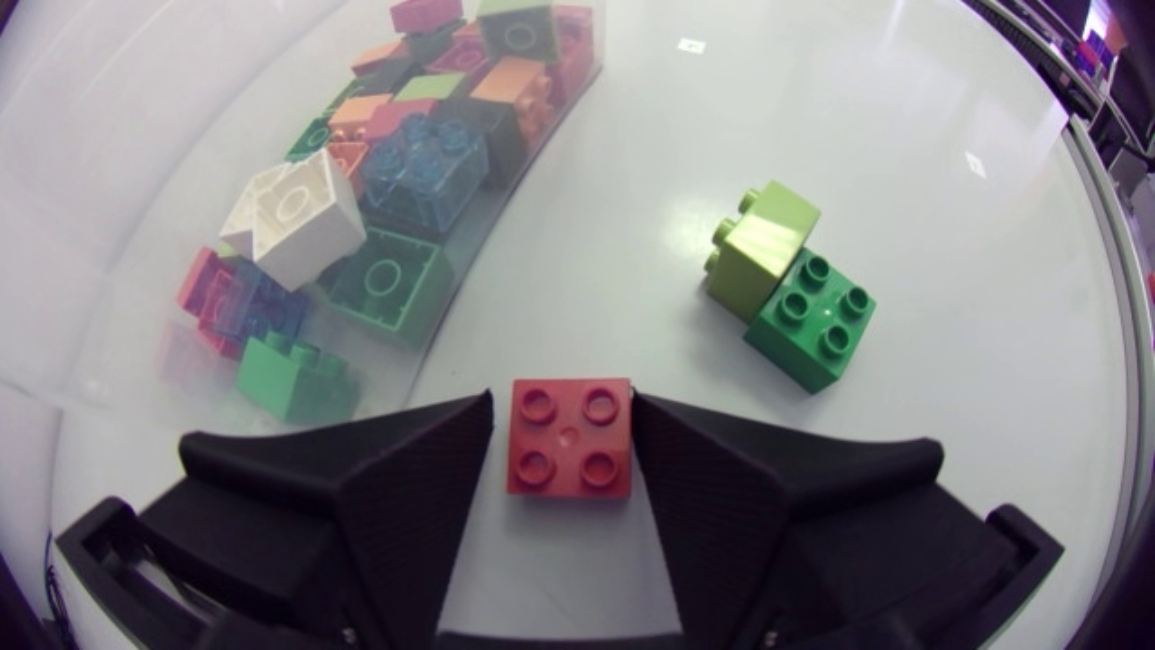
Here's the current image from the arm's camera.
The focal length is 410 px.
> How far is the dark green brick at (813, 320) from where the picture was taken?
4.0 in
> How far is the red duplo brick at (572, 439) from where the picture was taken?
4.0 in
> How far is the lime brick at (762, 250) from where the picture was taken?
4.0 in
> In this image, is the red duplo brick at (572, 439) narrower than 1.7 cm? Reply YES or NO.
NO
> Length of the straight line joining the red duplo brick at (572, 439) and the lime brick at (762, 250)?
2.8 in
